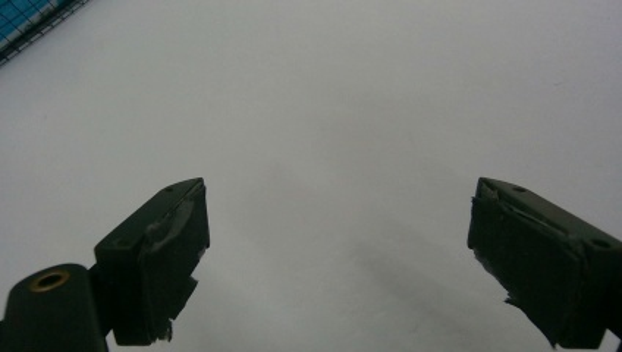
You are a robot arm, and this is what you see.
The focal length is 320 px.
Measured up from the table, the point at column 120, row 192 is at 0 mm.
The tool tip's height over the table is 53 mm.
